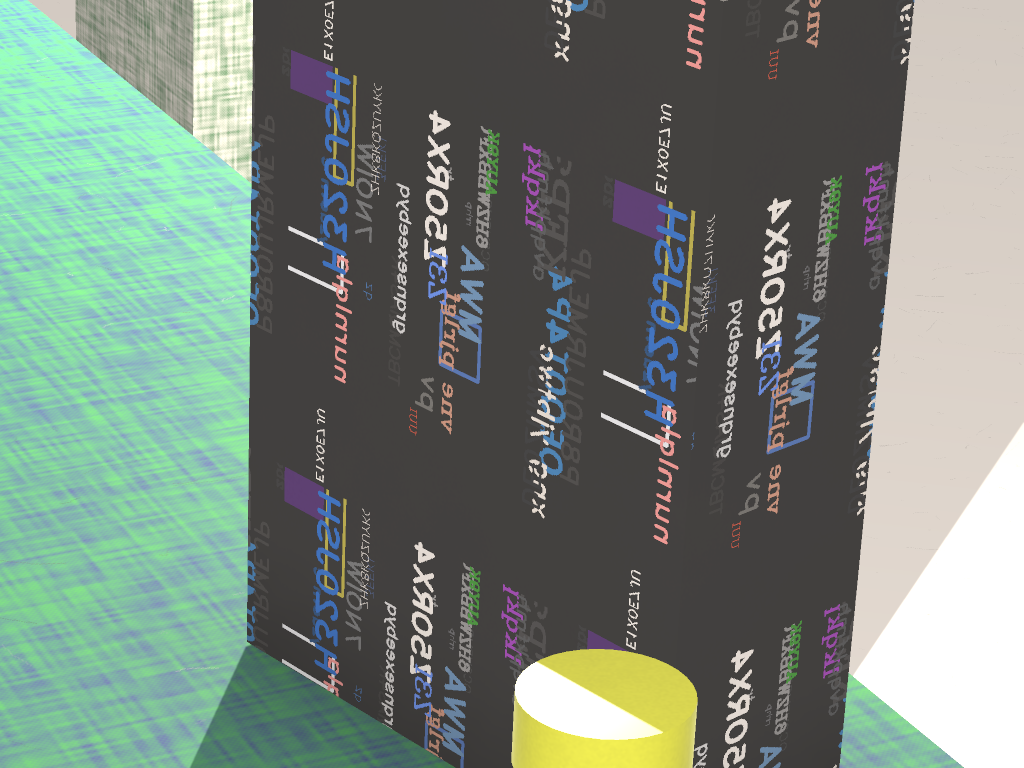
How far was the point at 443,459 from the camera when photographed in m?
0.73

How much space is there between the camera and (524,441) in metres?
0.71

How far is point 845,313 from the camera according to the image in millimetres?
693

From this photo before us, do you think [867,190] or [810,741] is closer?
[867,190]

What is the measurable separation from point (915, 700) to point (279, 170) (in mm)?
1757

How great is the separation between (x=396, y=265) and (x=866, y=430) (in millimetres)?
115

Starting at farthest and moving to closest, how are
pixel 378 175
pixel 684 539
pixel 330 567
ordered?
1. pixel 330 567
2. pixel 378 175
3. pixel 684 539

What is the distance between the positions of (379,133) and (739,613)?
0.14 metres

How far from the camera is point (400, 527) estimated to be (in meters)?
0.75

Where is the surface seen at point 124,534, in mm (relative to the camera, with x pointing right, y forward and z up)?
(-107, 869, -41)

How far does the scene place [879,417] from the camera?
2932 millimetres

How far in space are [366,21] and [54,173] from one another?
1.414 feet

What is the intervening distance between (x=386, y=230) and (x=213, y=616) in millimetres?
147

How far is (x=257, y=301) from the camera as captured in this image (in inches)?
30.47

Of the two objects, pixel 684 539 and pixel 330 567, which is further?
pixel 330 567

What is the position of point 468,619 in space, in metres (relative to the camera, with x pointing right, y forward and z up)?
(-0.010, 0.743, -0.056)

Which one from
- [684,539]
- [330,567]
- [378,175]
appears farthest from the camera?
[330,567]

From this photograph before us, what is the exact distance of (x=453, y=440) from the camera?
0.73 meters

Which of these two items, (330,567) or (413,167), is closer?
(413,167)

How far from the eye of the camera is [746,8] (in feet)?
2.09

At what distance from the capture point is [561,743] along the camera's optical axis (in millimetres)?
506

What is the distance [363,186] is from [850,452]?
0.421 feet

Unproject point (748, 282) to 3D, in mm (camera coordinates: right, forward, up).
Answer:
(50, 666, 21)
